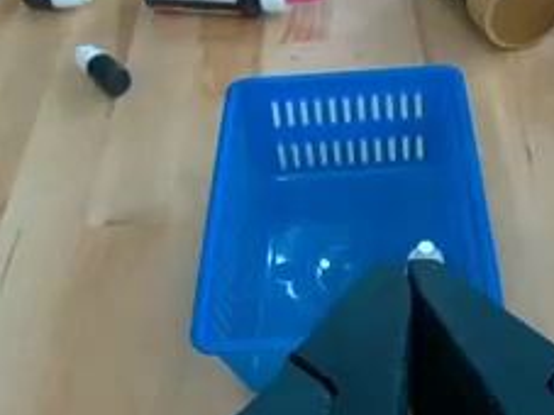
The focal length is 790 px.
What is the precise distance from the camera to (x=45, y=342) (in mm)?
370

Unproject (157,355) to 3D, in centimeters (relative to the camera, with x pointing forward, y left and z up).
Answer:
(35.7, 5.1, -6.4)

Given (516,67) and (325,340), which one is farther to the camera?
(516,67)

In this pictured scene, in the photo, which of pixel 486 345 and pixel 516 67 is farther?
pixel 516 67

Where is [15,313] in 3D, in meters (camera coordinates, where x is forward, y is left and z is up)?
(0.384, 0.121, -0.049)

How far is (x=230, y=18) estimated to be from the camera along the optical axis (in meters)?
0.522

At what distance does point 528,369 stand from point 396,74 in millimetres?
314

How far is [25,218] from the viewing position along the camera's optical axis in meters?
0.425

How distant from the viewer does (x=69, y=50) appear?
522 mm

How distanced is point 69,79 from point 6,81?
4.1 cm

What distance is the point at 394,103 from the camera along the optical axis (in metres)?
0.384

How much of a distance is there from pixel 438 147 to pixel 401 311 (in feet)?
1.027

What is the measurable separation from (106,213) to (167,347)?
9.3cm

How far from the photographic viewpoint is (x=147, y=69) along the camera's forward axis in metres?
0.497

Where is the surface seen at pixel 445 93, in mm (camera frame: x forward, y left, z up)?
(373, -81, 54)

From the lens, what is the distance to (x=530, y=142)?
1.343 feet

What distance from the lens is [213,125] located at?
1.486ft

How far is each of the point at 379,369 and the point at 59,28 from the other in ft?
1.680

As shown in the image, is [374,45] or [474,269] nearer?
[474,269]

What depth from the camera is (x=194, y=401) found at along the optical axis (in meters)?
0.339

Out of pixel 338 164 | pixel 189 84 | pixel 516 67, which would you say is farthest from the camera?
pixel 189 84

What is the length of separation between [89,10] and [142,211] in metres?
0.201

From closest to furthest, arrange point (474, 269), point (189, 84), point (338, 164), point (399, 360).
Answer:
point (399, 360)
point (474, 269)
point (338, 164)
point (189, 84)
